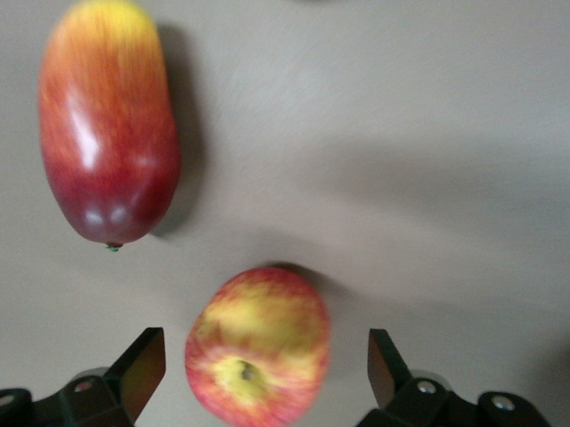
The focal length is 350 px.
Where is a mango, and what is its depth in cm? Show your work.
Location: (107, 124)
Opposite edges: (40, 133), (172, 110)
Size in pixels = √((172 - 40)² + (133 - 110)²) = 134 px
Real size ≈ 6.0 cm
Distance from the camera = focal length · real size / size in pixels = 350 · 6.0 / 134 = 15.7 cm
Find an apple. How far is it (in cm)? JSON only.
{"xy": [259, 347], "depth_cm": 14.9}
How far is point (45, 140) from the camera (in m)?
0.16
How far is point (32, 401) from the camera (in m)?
0.10
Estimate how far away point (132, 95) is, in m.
0.16
